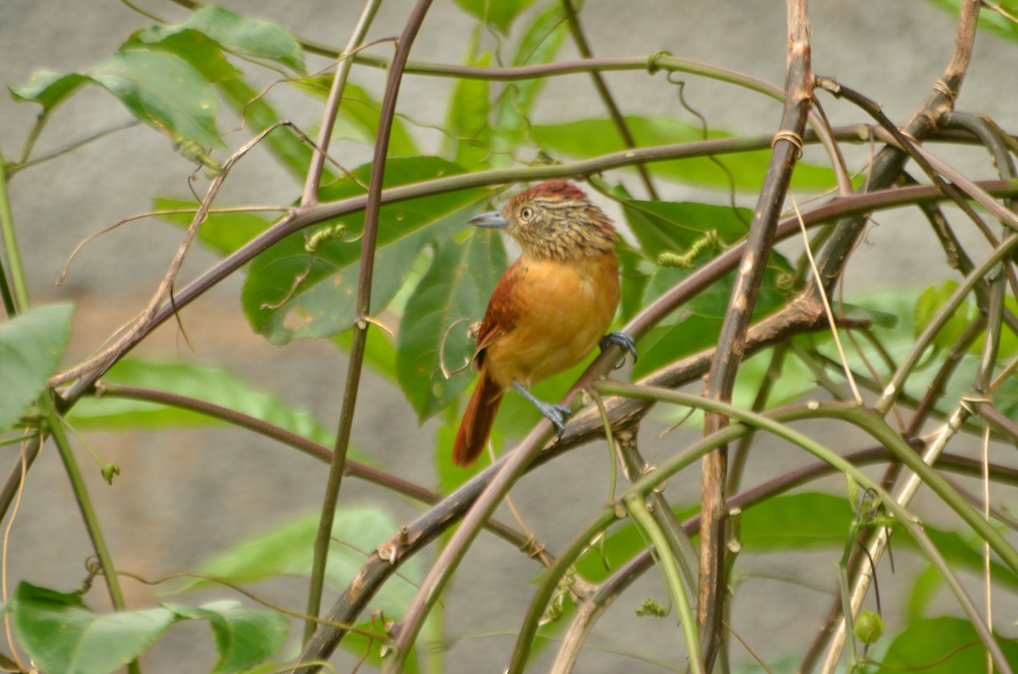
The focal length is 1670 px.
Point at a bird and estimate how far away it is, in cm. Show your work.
Position in the image: (541, 304)
Opposite edges: (468, 465), (582, 191)
Size in pixels = √((582 - 468)² + (465 - 191)²) = 297 px
Actual size ≈ 12.3 cm
Depth = focal length × actual size / size in pixels = 1670 × 12.3 / 297 = 69.2 cm
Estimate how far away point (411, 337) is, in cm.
64.7
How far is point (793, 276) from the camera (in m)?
0.629
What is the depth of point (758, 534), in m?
0.665
